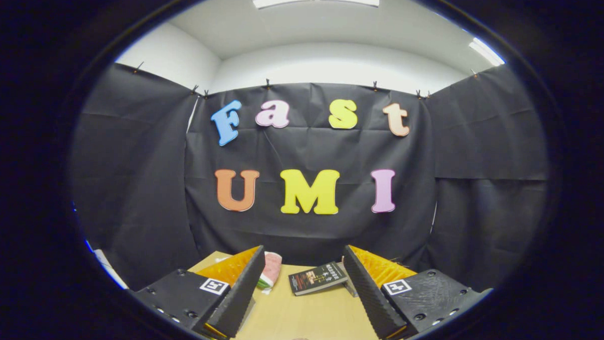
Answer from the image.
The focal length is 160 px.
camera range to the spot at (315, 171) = 99.2 centimetres
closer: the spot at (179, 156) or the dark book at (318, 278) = the dark book at (318, 278)
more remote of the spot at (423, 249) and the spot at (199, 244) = the spot at (199, 244)
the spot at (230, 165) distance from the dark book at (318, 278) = 95.4 centimetres
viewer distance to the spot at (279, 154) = 102.7 centimetres
